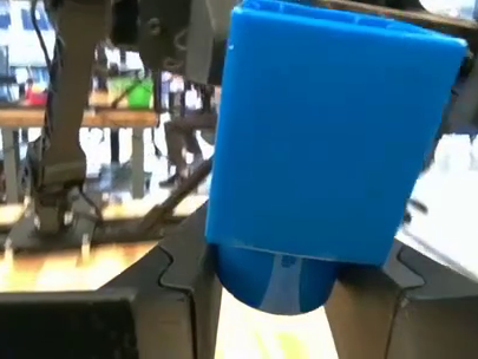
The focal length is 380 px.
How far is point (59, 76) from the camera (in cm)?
46.7
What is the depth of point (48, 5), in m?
0.42
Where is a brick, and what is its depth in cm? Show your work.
Position in the image: (329, 147)
Endpoints: (215, 146), (416, 180)
Size in the image = sqrt((416 - 215)**2 + (180 - 146)**2) = 204 px
Real size ~ 3.1 cm
Depth = focal length * real size / size in the image = 380 * 3.1 / 204 = 5.8 cm
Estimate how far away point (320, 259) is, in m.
0.07
